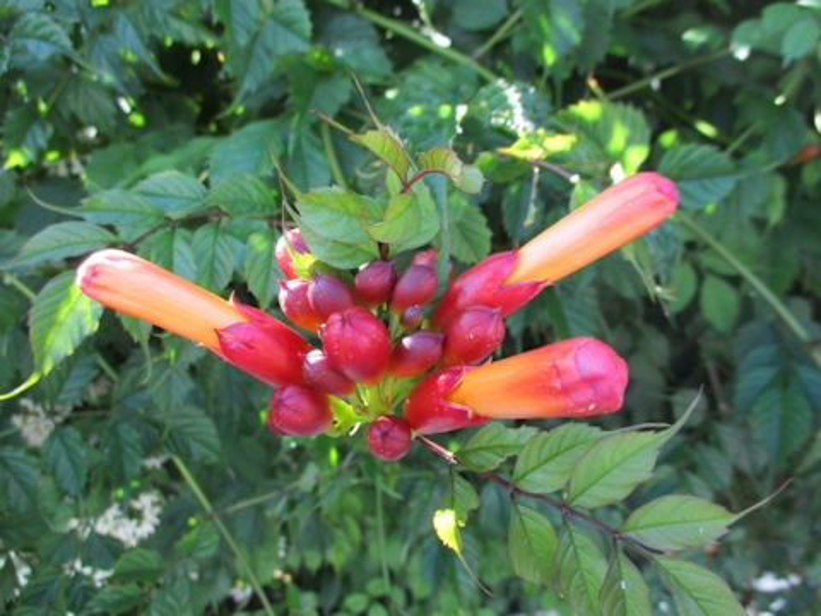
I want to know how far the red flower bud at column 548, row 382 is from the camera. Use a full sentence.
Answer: Relative to the camera, the red flower bud at column 548, row 382 sits at a depth of 0.188 metres.
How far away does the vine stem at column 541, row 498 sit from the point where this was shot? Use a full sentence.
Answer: In this image, the depth of the vine stem at column 541, row 498 is roughly 0.222 metres.
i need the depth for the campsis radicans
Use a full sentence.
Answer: The campsis radicans has a depth from the camera of 0.216 metres.
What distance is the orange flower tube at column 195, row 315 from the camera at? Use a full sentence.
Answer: In camera coordinates, the orange flower tube at column 195, row 315 has a depth of 0.209 metres.
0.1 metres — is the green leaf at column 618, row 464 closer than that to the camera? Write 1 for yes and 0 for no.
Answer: 0
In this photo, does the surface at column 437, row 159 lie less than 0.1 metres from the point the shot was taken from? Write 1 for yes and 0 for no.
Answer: 0
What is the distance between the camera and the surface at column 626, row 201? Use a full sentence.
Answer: Seen from the camera, the surface at column 626, row 201 lies at a depth of 0.197 metres.
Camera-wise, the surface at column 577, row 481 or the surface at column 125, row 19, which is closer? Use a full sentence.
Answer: For the surface at column 577, row 481 versus the surface at column 125, row 19, closer to the camera is the surface at column 577, row 481.
